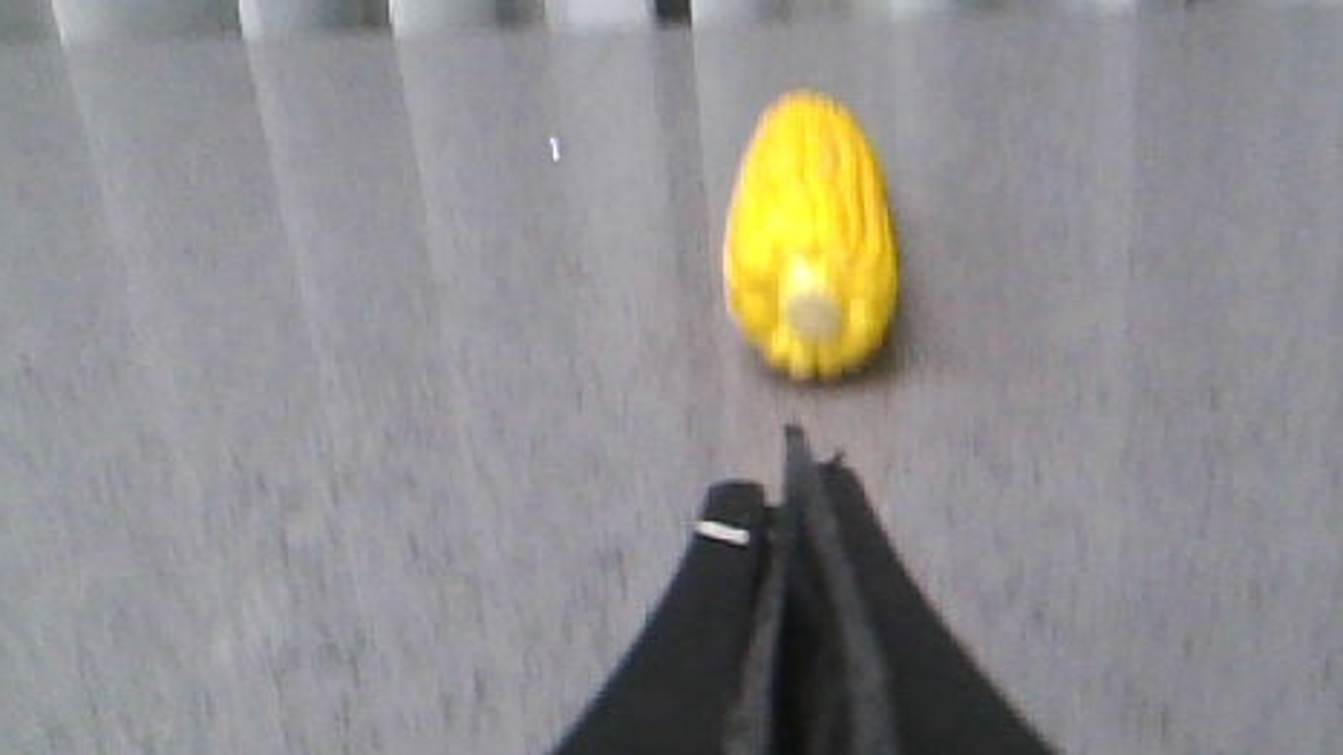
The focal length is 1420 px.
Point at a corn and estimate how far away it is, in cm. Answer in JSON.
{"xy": [808, 260], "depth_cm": 38.5}
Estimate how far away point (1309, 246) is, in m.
0.471
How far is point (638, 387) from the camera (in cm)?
40.8
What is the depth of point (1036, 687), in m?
0.284
